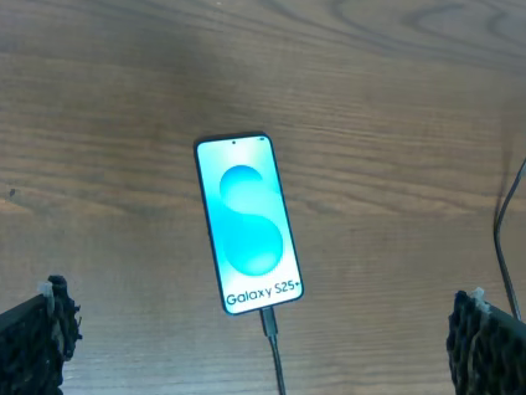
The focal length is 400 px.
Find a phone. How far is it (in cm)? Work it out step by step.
Location: (258, 273)
Edge pixels: (230, 135), (264, 305)
Size in the image = sqrt((264 - 230)**2 + (305 - 135)**2) = 173 px
Physical size ~ 15.8 cm
Depth = focal length * physical size / size in the image = 400 * 15.8 / 173 = 36.5 cm
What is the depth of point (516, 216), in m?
0.474
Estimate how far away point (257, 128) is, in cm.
40.3
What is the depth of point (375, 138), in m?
0.443
